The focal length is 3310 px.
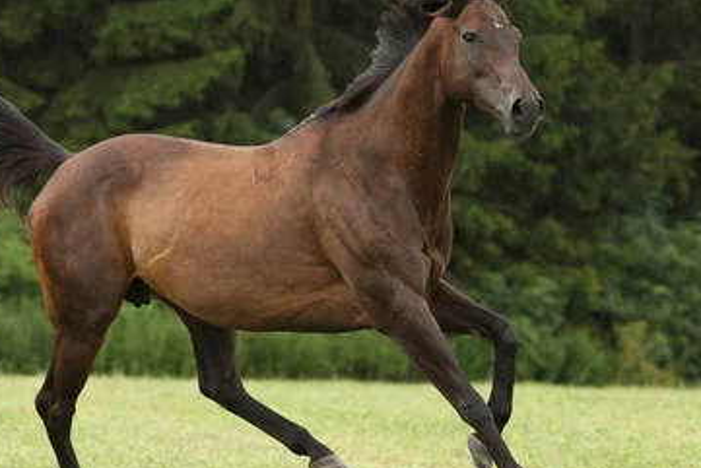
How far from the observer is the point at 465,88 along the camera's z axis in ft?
51.6

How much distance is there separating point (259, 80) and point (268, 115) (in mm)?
3374

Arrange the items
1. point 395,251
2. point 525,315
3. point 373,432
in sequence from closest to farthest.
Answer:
1. point 395,251
2. point 373,432
3. point 525,315

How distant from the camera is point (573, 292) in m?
54.5

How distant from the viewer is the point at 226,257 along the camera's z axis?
16837 millimetres

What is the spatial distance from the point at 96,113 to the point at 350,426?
2414cm

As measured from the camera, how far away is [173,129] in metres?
49.9

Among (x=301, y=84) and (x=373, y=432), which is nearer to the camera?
(x=373, y=432)

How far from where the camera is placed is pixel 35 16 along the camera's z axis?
5196 centimetres

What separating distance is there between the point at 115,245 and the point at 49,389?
2.87 ft

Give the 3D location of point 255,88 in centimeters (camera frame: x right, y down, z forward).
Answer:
(-162, -247, 5618)

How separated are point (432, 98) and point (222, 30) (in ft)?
116

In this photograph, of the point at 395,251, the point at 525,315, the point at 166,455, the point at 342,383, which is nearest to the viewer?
the point at 395,251

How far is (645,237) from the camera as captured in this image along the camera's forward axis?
55.5 meters

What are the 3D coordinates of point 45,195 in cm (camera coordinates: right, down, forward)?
(-165, -21, 1787)

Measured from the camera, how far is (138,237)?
1747 cm

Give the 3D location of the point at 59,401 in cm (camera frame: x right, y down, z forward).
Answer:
(-155, 89, 1761)

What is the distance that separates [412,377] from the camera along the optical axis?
4690 centimetres

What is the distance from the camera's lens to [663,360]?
173 feet

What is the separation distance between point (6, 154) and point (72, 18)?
33.7m

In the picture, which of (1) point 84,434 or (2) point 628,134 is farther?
(2) point 628,134

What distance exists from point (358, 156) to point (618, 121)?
39.1m

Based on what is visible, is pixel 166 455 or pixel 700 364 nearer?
pixel 166 455
